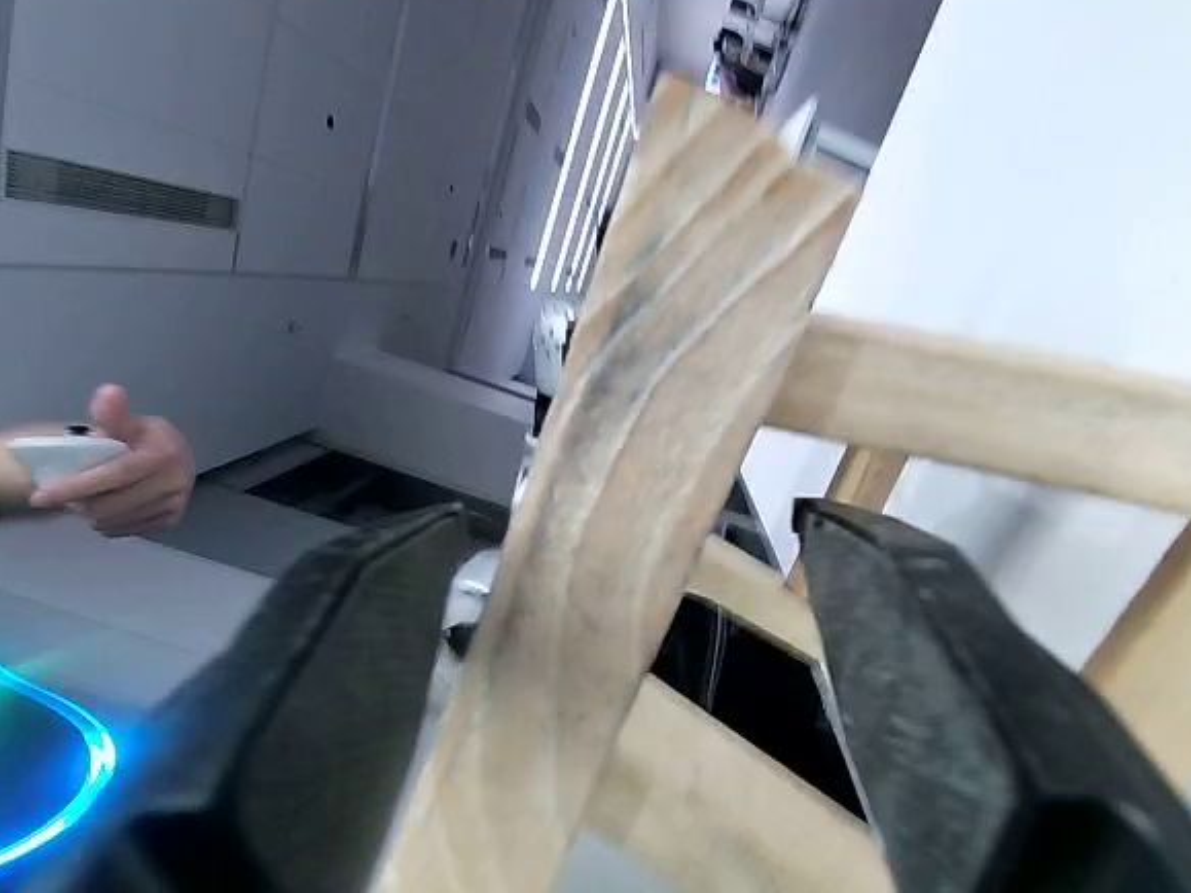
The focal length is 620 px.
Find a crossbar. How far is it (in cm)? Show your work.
Pixel: (1027, 422)
Edges: (1041, 483), (1069, 358)
Span in pixels = √((1069 - 1041)² + (483 - 358)²) = 128 px
Actual span ≈ 2.1 cm
Distance from the camera = focal length × actual span / span in pixels = 620 × 2.1 / 128 = 10.2 cm
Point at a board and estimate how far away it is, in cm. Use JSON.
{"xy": [618, 503], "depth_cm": 9.6}
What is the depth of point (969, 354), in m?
0.10
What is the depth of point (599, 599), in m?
0.10
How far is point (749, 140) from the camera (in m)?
0.09
